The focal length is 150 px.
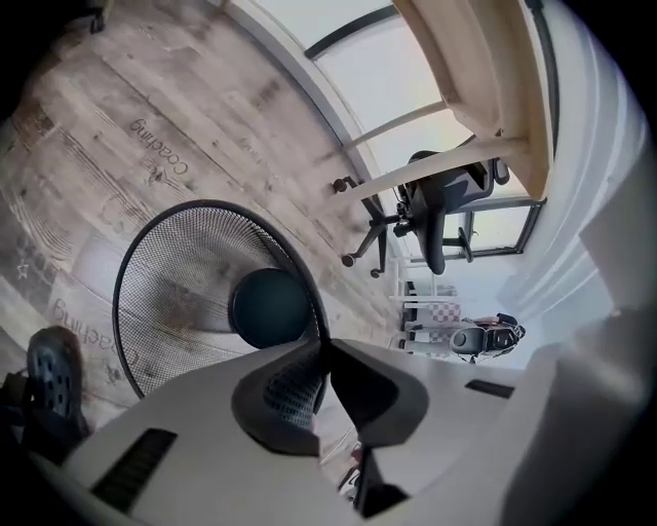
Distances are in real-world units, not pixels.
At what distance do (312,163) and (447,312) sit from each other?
6.922 ft

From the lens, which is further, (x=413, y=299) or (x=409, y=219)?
(x=413, y=299)

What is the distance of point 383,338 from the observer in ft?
3.917

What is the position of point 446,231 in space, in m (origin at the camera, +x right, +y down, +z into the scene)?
(1.403, -0.367, 1.504)

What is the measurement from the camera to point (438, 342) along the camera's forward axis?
64.37 inches

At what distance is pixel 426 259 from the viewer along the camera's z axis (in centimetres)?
63.8

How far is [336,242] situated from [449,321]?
1869 mm

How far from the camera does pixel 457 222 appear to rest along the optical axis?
4.420ft

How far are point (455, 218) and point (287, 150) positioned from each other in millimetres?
1723

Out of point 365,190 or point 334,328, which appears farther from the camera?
point 334,328

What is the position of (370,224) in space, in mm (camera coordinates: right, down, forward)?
(272, -232, 887)

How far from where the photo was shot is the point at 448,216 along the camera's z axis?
4.381 ft

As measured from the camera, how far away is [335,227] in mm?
712

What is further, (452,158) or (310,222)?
(310,222)

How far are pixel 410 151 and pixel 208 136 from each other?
134.5 centimetres

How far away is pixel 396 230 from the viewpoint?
76.4 centimetres

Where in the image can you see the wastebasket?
(186, 276)

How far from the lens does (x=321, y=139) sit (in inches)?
27.02
